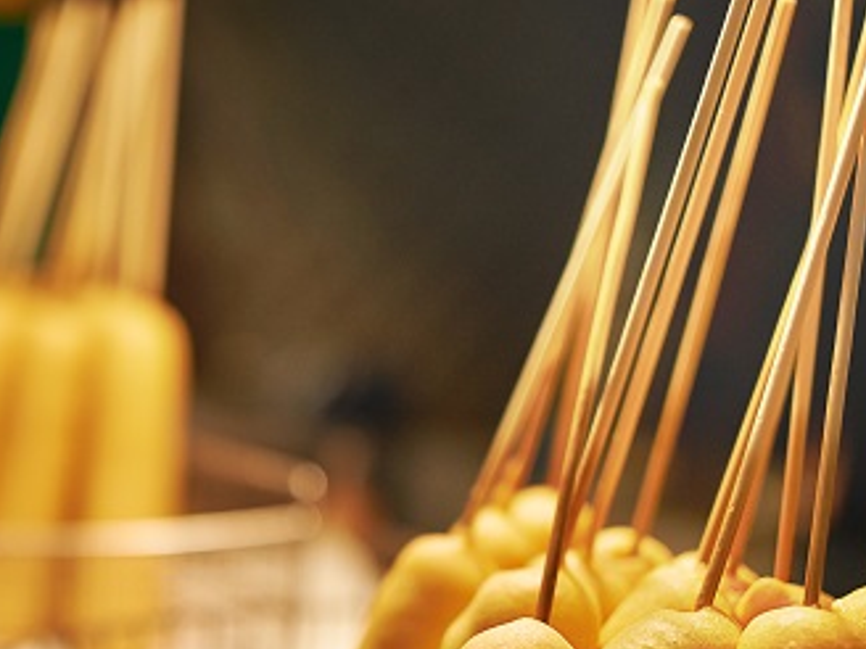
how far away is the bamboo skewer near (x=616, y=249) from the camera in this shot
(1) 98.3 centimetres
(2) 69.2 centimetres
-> (2) 69.2 centimetres
